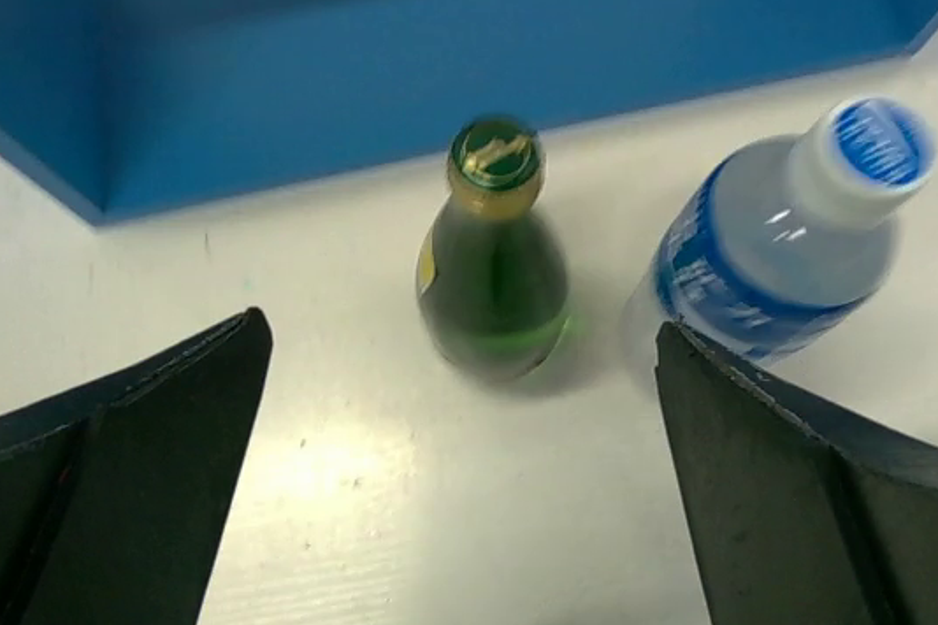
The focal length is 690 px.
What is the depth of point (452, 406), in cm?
34.9
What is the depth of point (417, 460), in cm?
33.9
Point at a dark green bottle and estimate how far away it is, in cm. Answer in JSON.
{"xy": [492, 278], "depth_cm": 23.9}
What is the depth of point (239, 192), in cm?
38.7
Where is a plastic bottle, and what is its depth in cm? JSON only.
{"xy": [780, 246], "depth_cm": 19.8}
